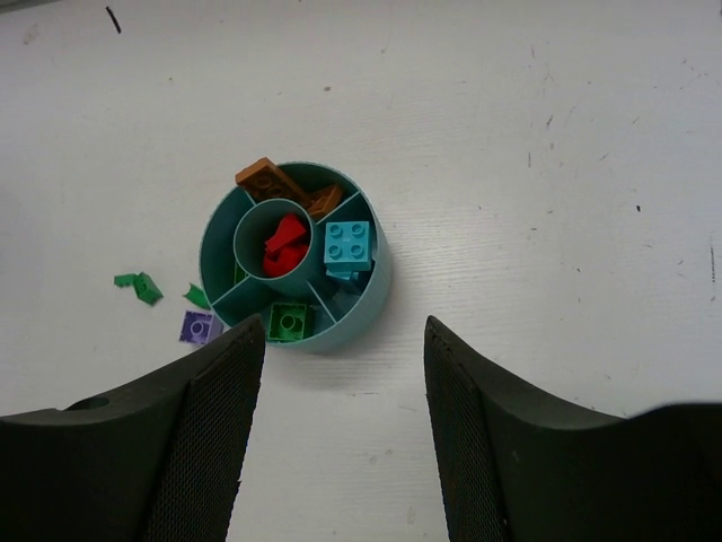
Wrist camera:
The z-distance from the camera to the spot at pixel x=413, y=348 is 39.7 cm.
Between the spot at pixel x=558, y=114 and the spot at pixel x=126, y=233, the nearer to the camera turns out to be the spot at pixel x=558, y=114.
In this photo, of the spot at pixel x=395, y=449 and the spot at pixel x=151, y=108, the one closer to the camera is the spot at pixel x=395, y=449.
From the viewpoint of this photo, the spot at pixel x=617, y=87 is 41.5 cm away.
From the lens, the spot at pixel x=530, y=117 is about 42.6 cm away.
The actual distance between the spot at pixel x=413, y=348 and the spot at pixel x=151, y=108 is close to 42.8 cm.
